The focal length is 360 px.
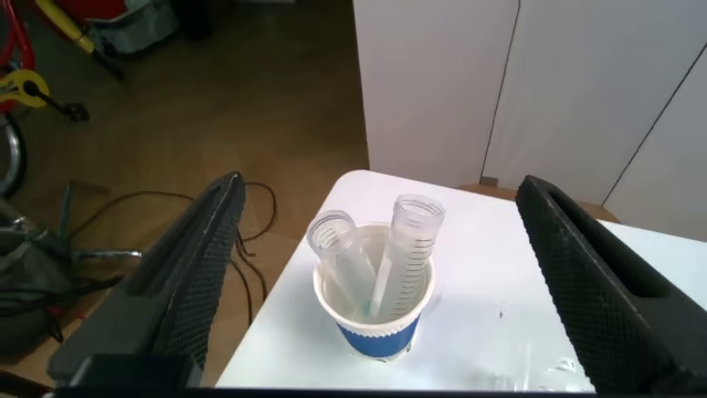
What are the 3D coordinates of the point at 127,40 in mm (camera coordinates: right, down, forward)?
(-1559, -1118, 2514)

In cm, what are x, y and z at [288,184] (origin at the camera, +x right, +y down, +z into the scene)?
(-24.2, -5.7, 149.6)

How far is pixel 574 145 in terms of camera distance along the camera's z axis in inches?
41.79

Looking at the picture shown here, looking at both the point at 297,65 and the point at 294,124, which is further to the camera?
the point at 297,65

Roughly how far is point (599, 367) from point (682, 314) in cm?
2.0

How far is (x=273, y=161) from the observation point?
159.2 cm

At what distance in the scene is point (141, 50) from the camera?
258.8 cm

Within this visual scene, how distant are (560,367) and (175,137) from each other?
6.266 ft

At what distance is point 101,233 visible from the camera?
145.2 cm

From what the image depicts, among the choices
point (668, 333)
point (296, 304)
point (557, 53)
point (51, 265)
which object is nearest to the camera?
point (668, 333)

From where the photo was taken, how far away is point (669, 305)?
0.227 feet

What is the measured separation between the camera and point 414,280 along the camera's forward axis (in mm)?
224

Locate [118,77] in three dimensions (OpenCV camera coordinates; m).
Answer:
(-1.476, -0.774, 2.289)

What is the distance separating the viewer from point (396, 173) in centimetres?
127.0

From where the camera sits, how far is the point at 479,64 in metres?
0.964

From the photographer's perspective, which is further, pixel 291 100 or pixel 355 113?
pixel 291 100

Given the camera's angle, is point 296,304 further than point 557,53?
No

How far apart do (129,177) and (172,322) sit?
1869 millimetres

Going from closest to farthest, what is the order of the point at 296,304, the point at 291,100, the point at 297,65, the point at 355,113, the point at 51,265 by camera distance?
the point at 296,304, the point at 51,265, the point at 355,113, the point at 291,100, the point at 297,65

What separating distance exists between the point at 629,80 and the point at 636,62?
0.046 meters

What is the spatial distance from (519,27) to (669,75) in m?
0.370

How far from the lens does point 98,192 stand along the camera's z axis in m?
1.619

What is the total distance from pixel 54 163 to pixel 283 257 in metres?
1.444
